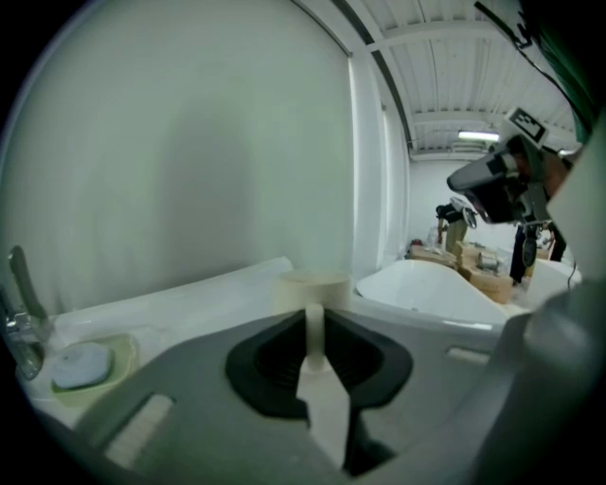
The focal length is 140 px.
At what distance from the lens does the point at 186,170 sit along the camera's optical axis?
269mm

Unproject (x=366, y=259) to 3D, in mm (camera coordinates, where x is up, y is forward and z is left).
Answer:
(-139, 984, -438)

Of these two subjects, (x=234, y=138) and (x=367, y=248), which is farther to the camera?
(x=367, y=248)

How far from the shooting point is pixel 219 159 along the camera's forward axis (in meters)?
0.33

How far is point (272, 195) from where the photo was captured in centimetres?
45.7

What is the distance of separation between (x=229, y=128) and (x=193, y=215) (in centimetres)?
27.6

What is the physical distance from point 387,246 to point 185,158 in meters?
2.37

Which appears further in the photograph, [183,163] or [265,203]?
[265,203]

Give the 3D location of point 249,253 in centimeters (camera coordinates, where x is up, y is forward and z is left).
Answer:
(-4.1, 41.7, 17.4)

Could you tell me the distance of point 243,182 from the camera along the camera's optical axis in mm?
388

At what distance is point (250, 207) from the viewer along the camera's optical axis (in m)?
0.41

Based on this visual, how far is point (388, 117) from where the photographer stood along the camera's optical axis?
5.785 feet

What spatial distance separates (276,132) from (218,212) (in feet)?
1.13

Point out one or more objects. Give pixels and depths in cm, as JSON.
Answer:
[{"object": "handle", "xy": [313, 334], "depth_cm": 9.7}]

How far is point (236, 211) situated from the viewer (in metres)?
0.38

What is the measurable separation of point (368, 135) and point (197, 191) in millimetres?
1145

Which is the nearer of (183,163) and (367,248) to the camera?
(183,163)

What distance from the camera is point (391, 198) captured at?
1945mm
